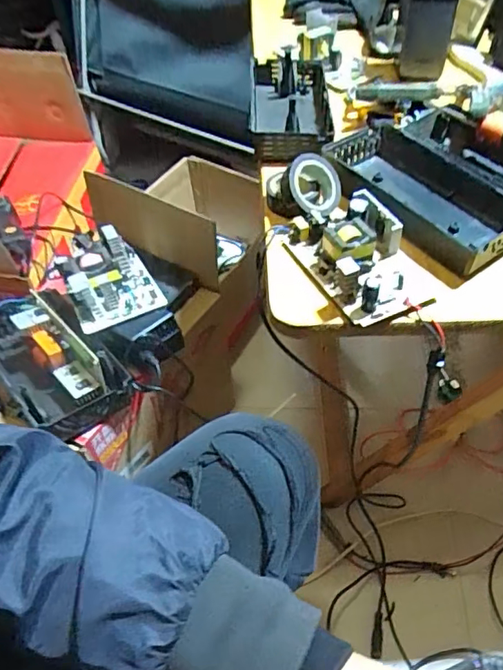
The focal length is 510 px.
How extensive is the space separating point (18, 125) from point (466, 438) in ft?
3.292

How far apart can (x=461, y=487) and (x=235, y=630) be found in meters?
0.705

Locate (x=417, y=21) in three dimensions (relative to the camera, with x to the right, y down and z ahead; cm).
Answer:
(19.4, -33.3, 63.2)

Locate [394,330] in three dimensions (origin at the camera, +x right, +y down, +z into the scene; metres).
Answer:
(0.115, 0.001, 0.397)

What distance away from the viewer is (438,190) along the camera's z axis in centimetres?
49.5

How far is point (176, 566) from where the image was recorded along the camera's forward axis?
27.1 cm

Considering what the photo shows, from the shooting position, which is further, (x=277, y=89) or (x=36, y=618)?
(x=277, y=89)

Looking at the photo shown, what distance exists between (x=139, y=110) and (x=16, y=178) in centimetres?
30.0

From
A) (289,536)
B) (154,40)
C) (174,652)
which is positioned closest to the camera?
(174,652)

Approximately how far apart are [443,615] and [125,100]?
1.201 meters

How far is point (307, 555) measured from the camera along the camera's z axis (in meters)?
0.393

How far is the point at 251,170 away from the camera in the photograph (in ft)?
3.792

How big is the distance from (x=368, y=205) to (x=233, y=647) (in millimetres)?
355

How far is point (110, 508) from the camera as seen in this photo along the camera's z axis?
0.301 metres

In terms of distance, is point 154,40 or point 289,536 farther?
point 154,40

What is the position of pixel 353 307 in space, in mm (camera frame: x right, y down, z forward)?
(82, -16, 398)

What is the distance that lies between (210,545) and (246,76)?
3.139 feet

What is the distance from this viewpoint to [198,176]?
122.5 cm

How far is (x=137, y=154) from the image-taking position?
1.406 metres

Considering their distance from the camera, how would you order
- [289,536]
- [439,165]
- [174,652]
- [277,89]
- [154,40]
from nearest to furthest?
[174,652] < [289,536] < [439,165] < [277,89] < [154,40]

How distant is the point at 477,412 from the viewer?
63.1 cm

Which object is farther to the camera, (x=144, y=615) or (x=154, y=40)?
(x=154, y=40)

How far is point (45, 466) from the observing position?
0.310 metres
